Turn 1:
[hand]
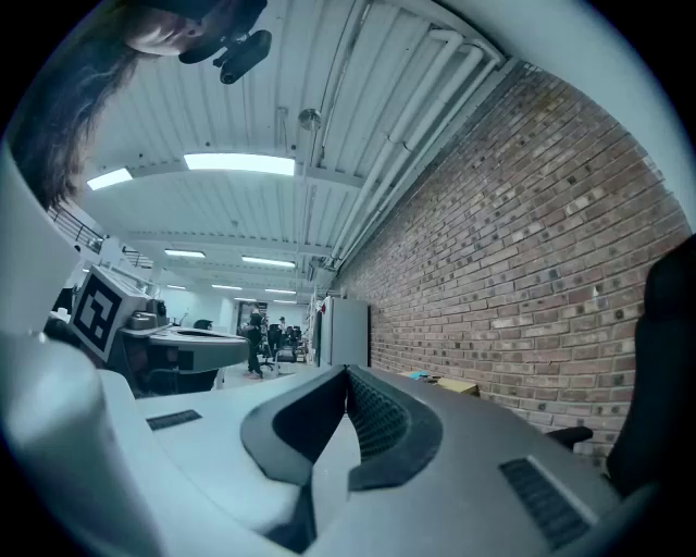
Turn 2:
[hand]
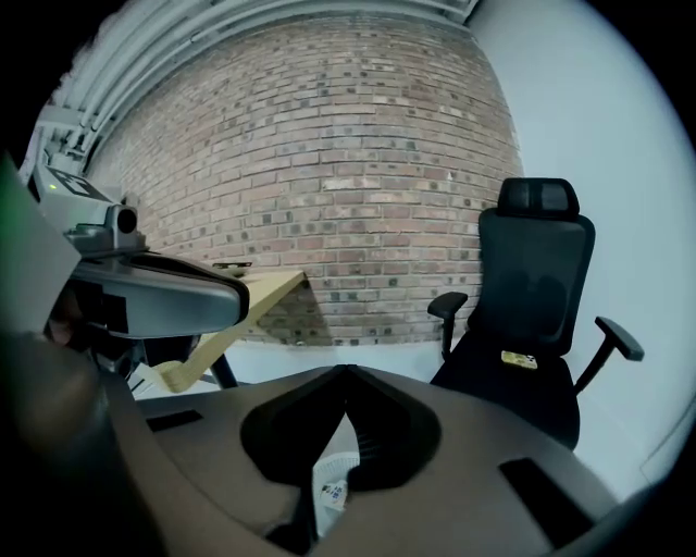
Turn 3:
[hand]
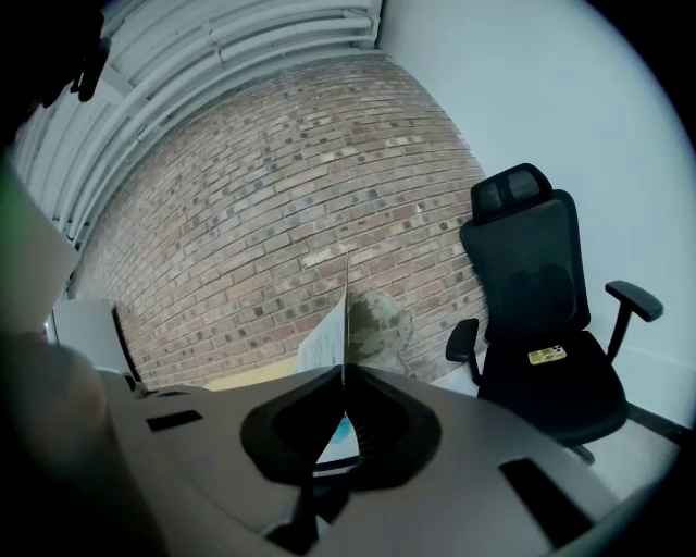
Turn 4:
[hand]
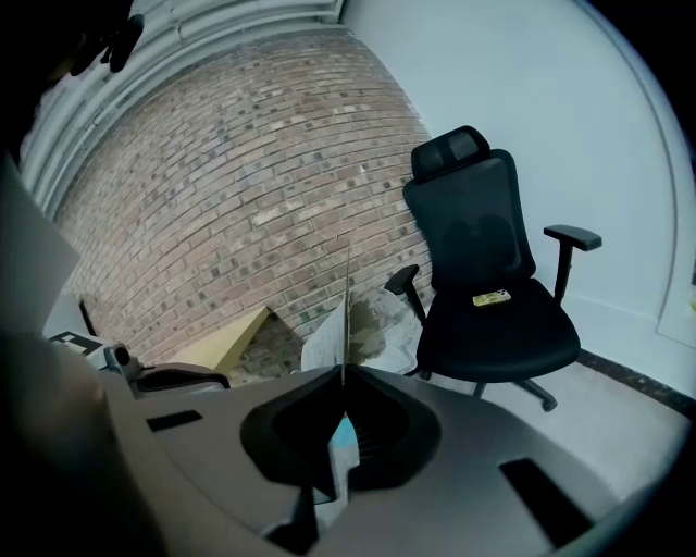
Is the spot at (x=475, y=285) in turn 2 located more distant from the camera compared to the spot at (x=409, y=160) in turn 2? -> yes
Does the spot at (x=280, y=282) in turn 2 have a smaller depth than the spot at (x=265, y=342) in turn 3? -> yes
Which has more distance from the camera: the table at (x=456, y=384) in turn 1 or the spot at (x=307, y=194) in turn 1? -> the spot at (x=307, y=194) in turn 1
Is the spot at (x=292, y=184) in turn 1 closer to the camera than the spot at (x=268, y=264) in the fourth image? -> no
